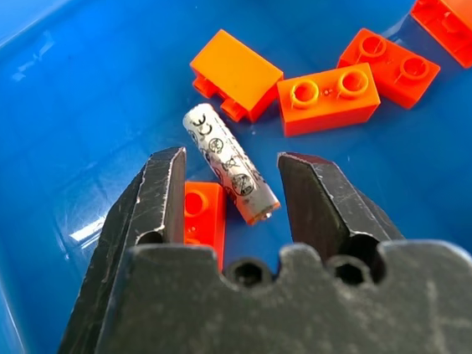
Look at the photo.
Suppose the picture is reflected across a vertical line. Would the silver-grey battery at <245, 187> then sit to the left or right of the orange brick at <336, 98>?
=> right
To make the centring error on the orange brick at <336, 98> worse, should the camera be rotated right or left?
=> left
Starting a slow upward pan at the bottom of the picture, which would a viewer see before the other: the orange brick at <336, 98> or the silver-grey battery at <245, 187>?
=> the silver-grey battery
